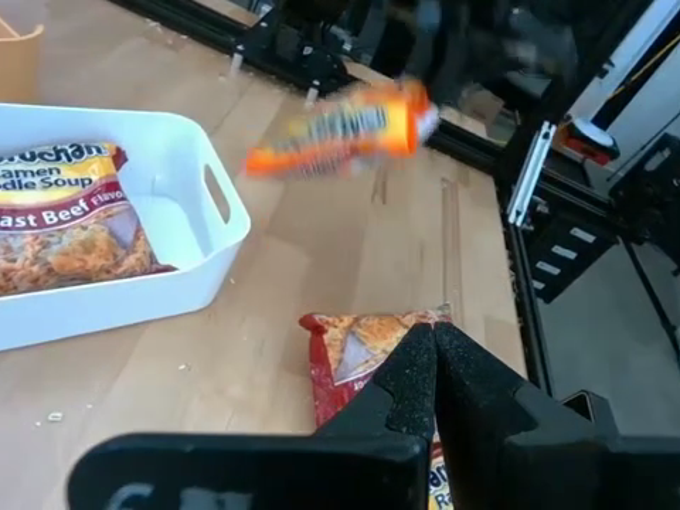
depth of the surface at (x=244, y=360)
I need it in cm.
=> About 34.2 cm.
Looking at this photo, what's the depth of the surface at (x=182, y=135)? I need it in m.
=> 0.380 m, roughly.
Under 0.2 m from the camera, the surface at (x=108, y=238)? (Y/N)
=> N
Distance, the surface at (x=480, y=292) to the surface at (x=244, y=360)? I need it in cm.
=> Close to 27.5 cm.
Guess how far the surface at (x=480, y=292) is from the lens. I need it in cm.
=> Somewhere near 49.5 cm.
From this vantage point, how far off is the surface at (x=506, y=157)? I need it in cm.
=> Its depth is about 67.3 cm.
